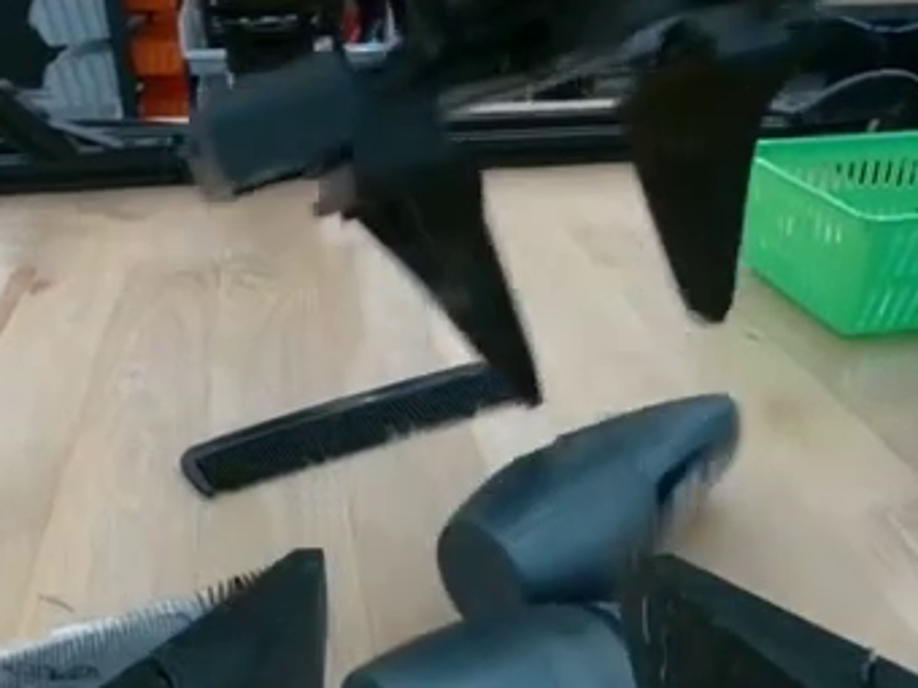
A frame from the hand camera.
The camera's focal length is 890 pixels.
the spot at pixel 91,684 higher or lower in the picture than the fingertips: Lower.
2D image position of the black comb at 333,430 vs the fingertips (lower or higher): Higher.
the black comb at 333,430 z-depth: 31 centimeters.
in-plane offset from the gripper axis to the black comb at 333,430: 3 centimeters to the left, 5 centimeters down.
